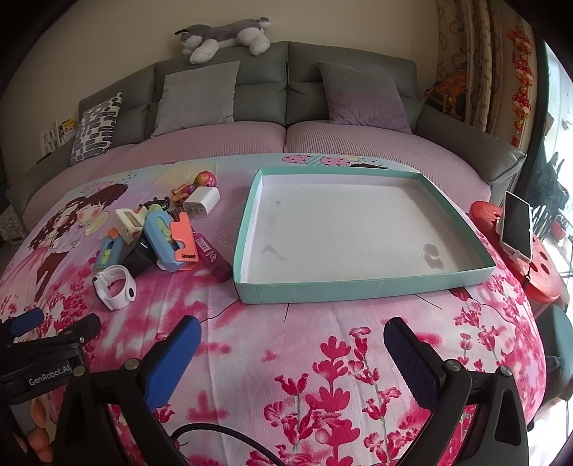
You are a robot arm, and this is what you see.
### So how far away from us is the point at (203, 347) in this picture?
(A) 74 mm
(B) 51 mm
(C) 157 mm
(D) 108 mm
(C)

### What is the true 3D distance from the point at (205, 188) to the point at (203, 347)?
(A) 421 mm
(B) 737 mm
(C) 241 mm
(C)

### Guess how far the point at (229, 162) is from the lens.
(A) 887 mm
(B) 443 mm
(B)

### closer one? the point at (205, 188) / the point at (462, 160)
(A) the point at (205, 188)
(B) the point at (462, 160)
(A)

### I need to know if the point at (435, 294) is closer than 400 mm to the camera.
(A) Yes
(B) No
(A)

